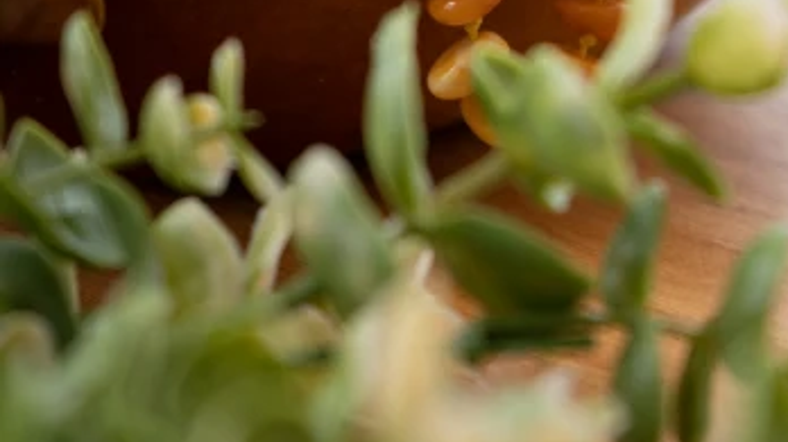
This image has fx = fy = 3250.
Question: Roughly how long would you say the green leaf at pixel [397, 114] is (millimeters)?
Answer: 16 millimeters

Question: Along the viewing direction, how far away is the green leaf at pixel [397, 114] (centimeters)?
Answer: 25.3 centimeters

